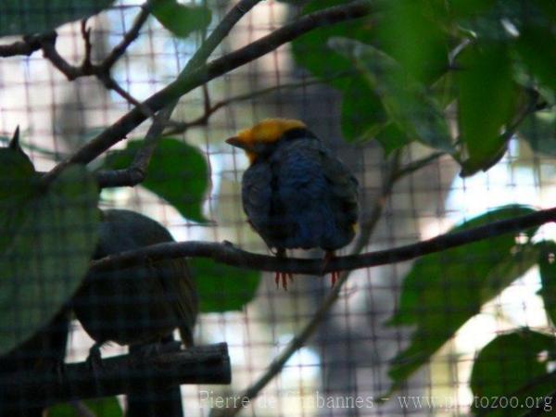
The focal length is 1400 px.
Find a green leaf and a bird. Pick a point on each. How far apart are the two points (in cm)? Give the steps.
Green leaf: at (456, 288), depth ≈ 111.9 cm
Bird: at (296, 189), depth ≈ 115.0 cm
Gap across the image ≈ 15.0 cm
Depth gap = 115.0 − 111.9 = 3.1 cm
Total distance = √(gap across the image² + depth gap²) = √(15.0² + 3.1²) = 15.3 cm
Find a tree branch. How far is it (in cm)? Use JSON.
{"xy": [321, 267], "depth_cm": 107.1}
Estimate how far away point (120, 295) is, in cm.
135.1
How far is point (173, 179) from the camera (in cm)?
117.9
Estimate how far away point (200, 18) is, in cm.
70.4
